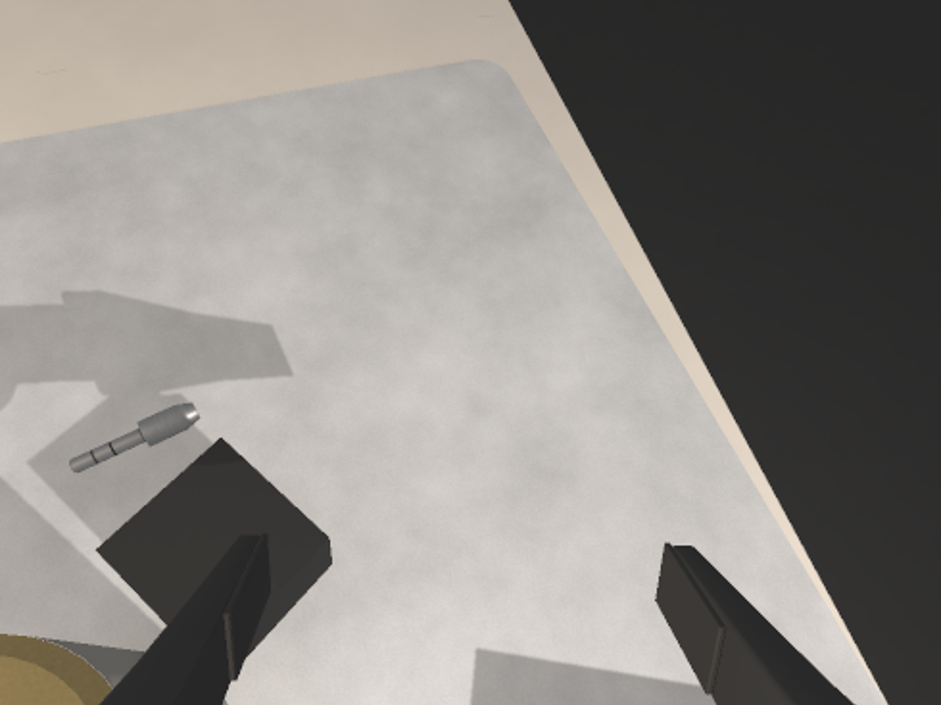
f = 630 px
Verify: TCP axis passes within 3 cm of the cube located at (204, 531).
nope
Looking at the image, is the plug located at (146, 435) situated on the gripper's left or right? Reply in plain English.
From what I can see, left.
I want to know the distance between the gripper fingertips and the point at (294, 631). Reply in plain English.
It measures 12.8 cm.
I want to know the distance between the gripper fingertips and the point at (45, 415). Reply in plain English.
approx 21.4 cm
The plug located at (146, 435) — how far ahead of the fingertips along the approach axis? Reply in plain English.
The plug located at (146, 435) is 11.5 cm ahead.
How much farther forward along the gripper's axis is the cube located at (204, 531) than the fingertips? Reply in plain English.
5.6 cm or so.
